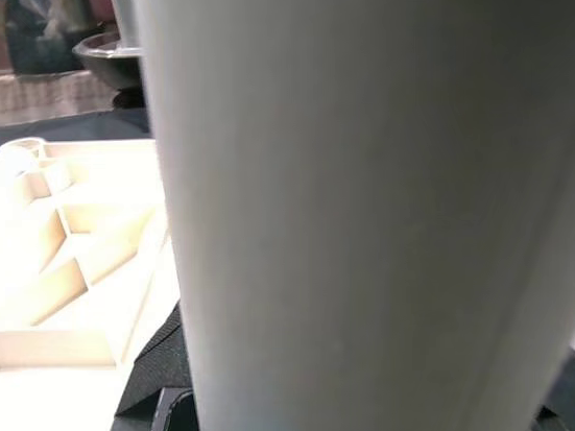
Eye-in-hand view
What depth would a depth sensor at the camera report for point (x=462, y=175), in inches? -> 1.9
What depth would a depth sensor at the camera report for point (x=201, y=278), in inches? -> 2.4
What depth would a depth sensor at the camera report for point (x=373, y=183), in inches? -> 1.9
